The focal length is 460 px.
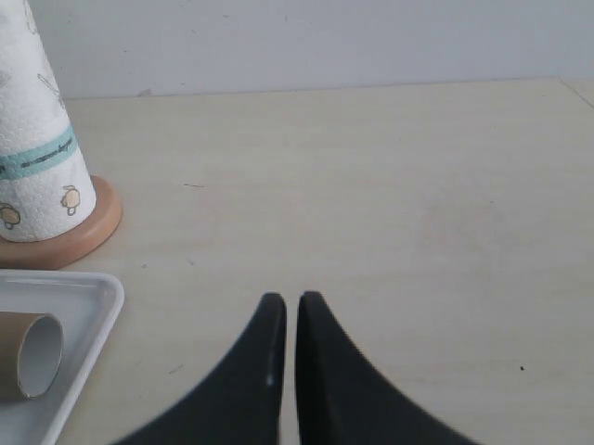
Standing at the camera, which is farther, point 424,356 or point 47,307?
point 47,307

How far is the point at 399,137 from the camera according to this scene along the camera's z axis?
0.531 m

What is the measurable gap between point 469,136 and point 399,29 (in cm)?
18.6

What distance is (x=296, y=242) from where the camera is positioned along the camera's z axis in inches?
15.48

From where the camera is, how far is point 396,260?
14.51 inches

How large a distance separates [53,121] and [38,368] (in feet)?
0.583

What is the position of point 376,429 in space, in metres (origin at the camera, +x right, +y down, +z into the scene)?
(0.011, 0.031, 0.062)

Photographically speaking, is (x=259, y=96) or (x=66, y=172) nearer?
(x=66, y=172)

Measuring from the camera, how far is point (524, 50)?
62.3cm

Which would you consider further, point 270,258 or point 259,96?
point 259,96

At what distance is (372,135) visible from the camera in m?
0.539

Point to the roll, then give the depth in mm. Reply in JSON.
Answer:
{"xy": [37, 147], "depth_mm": 347}

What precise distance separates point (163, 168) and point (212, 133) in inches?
3.39

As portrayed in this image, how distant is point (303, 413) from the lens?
9.9 cm

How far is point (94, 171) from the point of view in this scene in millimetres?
506

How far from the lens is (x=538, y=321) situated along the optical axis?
31.4 cm

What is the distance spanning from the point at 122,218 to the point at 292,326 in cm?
36.5

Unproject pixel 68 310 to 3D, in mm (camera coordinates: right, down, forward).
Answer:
(-170, 80, 344)
